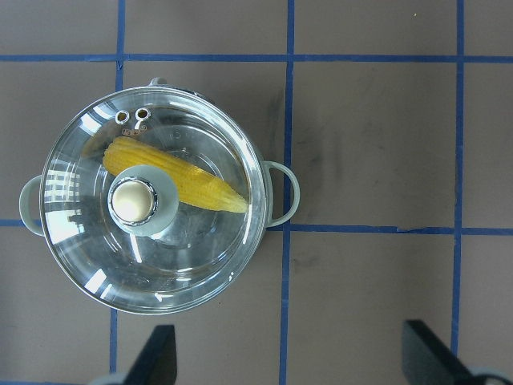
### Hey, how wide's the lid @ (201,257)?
0.240 meters.

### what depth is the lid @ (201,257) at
0.479 meters.

